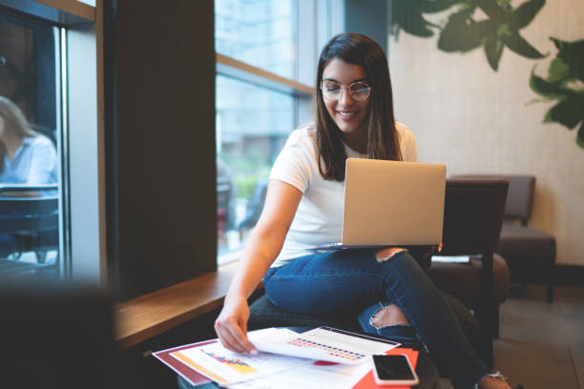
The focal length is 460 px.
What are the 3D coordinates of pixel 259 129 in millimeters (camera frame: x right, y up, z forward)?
(-237, 470, 3299)

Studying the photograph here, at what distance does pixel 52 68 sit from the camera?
1671 mm

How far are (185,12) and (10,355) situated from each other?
193cm

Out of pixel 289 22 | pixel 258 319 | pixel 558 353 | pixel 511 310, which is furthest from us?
pixel 289 22

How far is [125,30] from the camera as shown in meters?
1.69

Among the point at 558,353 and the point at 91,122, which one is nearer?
the point at 91,122

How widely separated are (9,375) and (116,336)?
3.7 inches

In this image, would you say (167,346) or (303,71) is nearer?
(167,346)

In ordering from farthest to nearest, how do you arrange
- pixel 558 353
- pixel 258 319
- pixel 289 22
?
pixel 289 22 > pixel 558 353 > pixel 258 319

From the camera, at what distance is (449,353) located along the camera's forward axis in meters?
1.11

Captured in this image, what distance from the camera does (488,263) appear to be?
2.16 metres

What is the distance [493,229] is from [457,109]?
2208 millimetres

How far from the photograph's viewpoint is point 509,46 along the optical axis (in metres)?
3.85

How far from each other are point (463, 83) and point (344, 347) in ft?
11.8

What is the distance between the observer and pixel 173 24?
76.9 inches

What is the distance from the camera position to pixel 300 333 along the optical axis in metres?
1.10

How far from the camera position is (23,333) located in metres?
0.37

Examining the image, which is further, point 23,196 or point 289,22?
point 289,22

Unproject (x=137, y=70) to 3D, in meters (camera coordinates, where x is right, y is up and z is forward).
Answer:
(-0.59, 0.47, 1.75)

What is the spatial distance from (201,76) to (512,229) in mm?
2630

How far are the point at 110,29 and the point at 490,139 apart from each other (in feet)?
10.8

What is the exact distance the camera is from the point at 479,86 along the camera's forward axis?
3975 mm

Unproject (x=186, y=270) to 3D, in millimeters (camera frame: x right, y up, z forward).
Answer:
(-484, -348, 2104)
